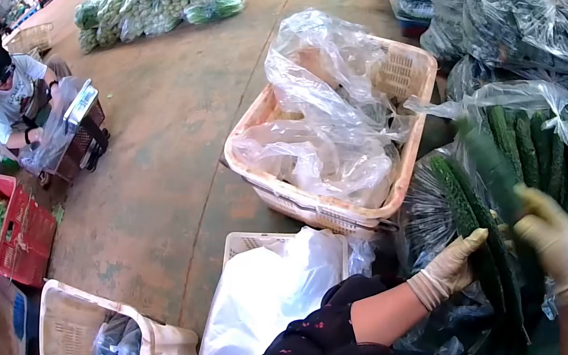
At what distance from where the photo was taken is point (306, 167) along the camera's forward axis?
0.62 metres

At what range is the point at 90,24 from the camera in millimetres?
1804

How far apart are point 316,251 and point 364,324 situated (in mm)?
369

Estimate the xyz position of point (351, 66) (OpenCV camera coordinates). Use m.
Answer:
(0.229, -0.387, 0.915)

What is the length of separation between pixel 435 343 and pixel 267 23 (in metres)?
1.92

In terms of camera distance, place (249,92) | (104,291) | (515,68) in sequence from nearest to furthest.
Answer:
1. (515,68)
2. (104,291)
3. (249,92)

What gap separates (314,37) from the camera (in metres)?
0.86

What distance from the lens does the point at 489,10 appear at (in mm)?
493

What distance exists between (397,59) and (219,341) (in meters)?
1.08

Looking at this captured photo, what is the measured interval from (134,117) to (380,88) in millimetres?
1246

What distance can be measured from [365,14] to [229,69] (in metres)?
1.03

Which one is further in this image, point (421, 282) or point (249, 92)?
point (249, 92)

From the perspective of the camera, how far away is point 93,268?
0.97 metres

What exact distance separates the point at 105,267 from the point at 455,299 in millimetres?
1228

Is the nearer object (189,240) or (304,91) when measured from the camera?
(304,91)

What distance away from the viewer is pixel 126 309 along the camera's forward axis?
1.759 feet

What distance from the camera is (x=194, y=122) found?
1305 mm

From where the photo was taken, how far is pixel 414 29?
55.52 inches

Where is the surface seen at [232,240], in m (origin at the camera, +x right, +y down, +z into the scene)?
(-0.155, 0.183, 0.809)

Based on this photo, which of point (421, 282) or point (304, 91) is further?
point (304, 91)

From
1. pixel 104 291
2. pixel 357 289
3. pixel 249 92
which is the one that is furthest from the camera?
pixel 249 92

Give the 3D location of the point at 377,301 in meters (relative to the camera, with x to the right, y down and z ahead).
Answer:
(0.124, 0.177, 0.356)

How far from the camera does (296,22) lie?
85.0 cm
